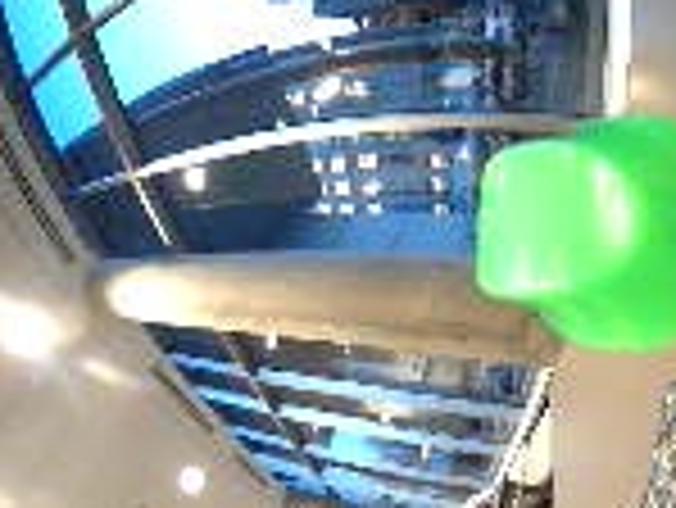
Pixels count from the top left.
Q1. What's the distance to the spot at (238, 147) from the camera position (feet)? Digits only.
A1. 8

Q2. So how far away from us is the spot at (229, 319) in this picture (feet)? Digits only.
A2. 7

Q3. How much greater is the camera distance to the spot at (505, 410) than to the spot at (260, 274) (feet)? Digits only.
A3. 3

